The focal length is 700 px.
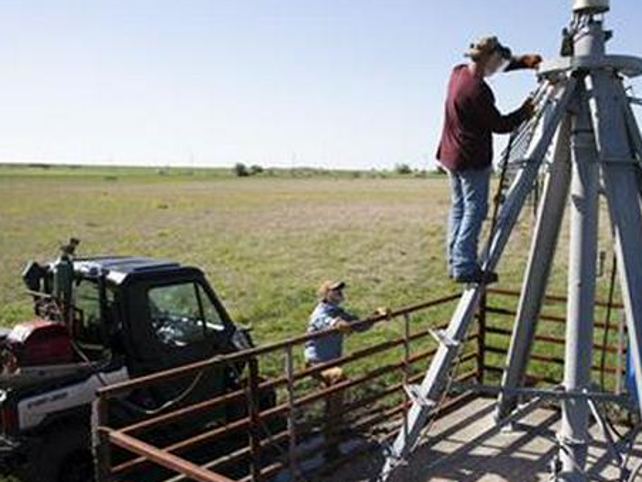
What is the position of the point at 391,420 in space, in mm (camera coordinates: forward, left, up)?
(7901, -798, -2030)

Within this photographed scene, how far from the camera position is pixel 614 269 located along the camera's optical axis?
526cm

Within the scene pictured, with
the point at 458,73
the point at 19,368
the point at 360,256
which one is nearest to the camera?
the point at 458,73

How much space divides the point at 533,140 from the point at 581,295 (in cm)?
126

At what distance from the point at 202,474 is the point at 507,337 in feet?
33.1

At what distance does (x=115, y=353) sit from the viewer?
7.21 metres

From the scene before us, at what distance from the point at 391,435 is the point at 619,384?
238 centimetres

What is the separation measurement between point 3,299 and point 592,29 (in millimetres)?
16549

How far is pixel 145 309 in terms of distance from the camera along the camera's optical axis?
718cm

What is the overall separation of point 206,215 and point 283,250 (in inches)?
783

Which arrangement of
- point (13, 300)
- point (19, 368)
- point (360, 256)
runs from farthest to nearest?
1. point (360, 256)
2. point (13, 300)
3. point (19, 368)

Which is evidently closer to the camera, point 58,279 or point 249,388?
point 249,388

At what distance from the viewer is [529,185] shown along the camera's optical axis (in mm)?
5208

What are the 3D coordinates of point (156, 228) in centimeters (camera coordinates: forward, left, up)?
(3600, 827, 64)

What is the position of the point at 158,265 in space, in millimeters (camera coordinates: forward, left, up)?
(7524, 1716, -258)

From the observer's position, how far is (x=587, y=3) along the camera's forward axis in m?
5.07

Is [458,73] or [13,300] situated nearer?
[458,73]

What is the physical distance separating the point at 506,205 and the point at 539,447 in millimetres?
2976

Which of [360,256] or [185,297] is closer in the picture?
[185,297]

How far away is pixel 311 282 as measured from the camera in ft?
63.8

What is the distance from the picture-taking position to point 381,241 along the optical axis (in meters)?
29.7

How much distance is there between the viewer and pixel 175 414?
532 centimetres

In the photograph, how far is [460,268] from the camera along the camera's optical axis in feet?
16.8
